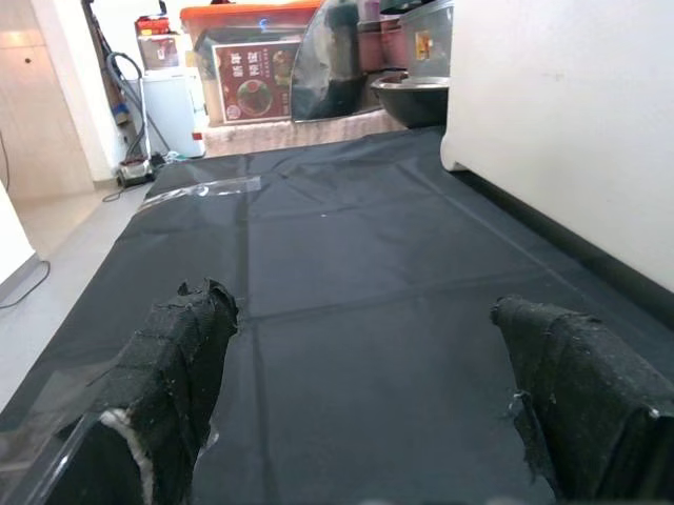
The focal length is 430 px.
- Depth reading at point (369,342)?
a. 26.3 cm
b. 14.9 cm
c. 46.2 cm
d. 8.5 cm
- a
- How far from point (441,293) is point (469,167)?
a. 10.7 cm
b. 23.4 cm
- b
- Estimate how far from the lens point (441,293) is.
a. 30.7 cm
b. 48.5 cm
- a
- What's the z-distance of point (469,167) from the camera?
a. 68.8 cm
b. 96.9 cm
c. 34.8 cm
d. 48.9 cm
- d
